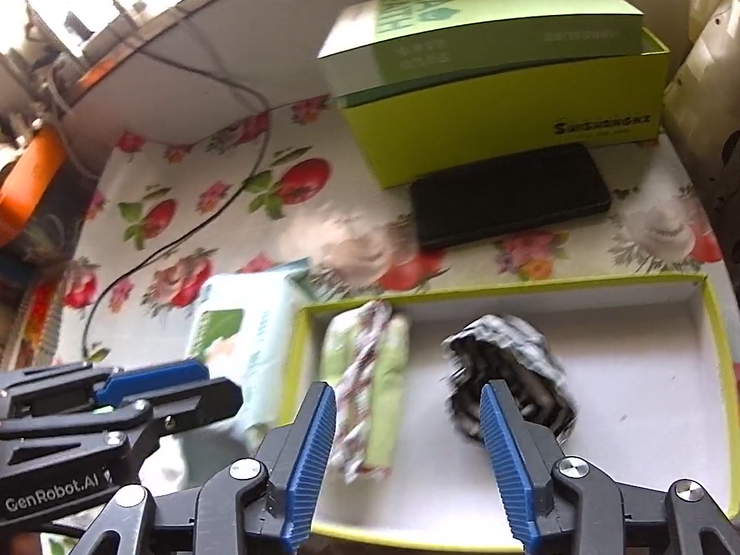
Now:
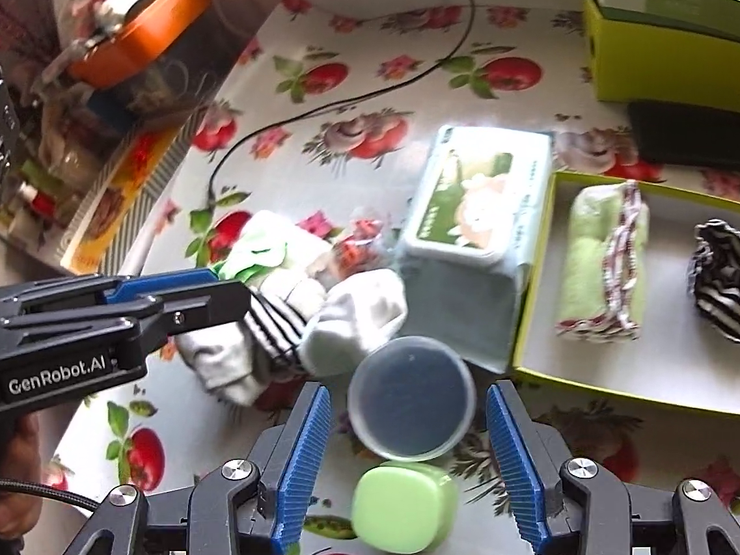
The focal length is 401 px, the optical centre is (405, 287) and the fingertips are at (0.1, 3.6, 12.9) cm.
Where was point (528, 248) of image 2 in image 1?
[262, 406]
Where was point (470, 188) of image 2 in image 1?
[211, 354]
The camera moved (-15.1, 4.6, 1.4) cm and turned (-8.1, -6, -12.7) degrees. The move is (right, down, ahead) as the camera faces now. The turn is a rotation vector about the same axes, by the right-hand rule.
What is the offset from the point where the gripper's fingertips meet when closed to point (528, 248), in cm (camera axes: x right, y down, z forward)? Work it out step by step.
Same point in image 1: (262, 406)
Lens distortion: too large to triangulate
Estimated depth ≈ 23.0 cm
Right of the camera ≈ 7.3 cm
Down from the camera ≈ -2.4 cm
From the fingertips = (right, down, depth) − fingertips = (7.3, -2.4, 23.0) − (0.1, 3.6, 12.9) = (7.2, -6.0, 10.1) cm
Between the fingers? no
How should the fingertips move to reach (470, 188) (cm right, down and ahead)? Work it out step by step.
Same point in image 1: (211, 354)
Lens distortion: too large to triangulate
Estimated depth ≈ 24.9 cm
Right of the camera ≈ 4.1 cm
Down from the camera ≈ -6.4 cm
From the fingertips = (right, down, depth) − fingertips = (4.1, -6.4, 24.9) − (0.1, 3.6, 12.9) = (4.0, -10.0, 12.0) cm
Between the fingers? no
